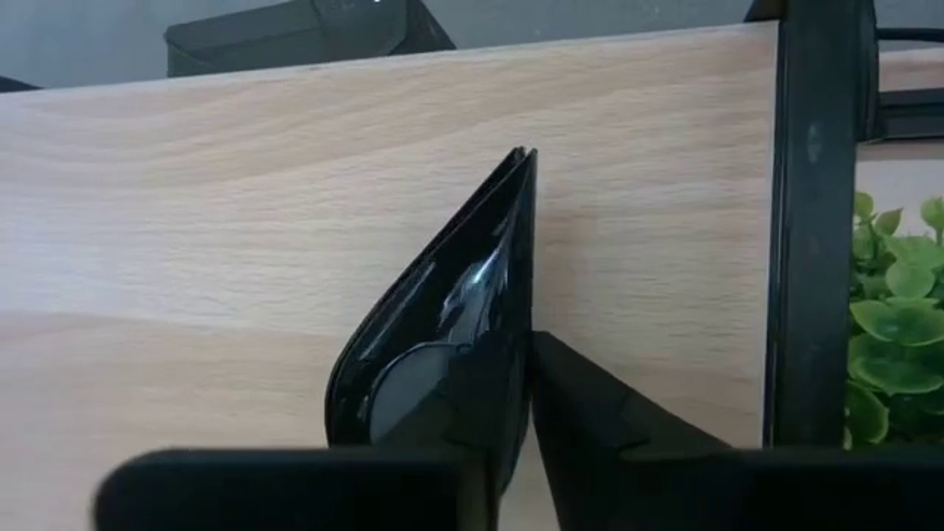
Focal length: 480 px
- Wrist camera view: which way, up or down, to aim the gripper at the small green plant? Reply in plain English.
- In the wrist camera frame, the gripper points at the small green plant by going up.
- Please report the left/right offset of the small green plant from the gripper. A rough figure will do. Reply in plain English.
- The sideways correction needed to align the end effector with the small green plant is 9 cm to the right.
